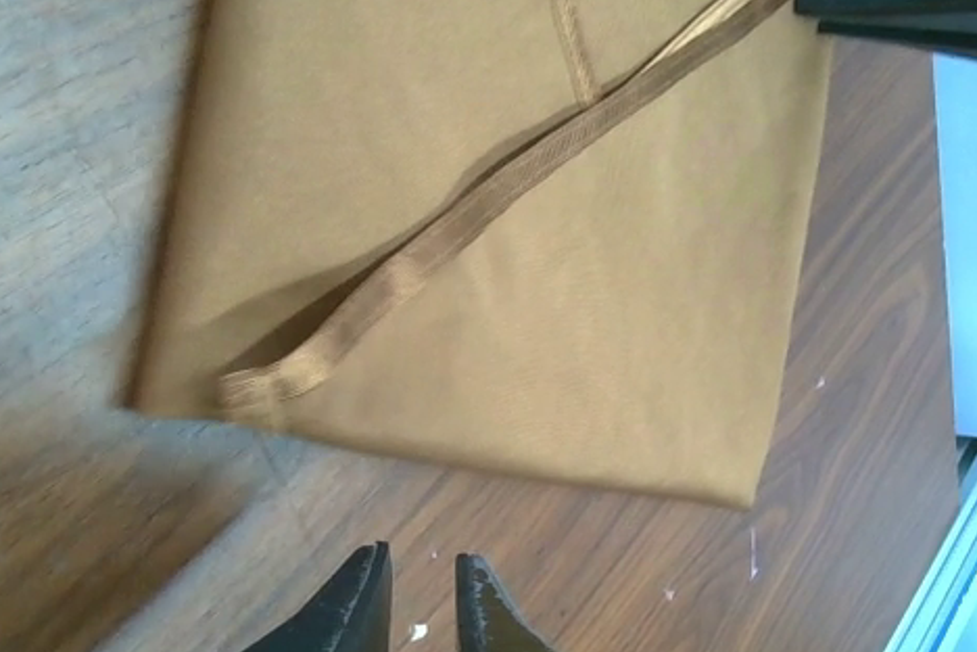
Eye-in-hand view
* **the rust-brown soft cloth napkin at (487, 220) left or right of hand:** Right
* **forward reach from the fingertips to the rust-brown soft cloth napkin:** 0.10 m
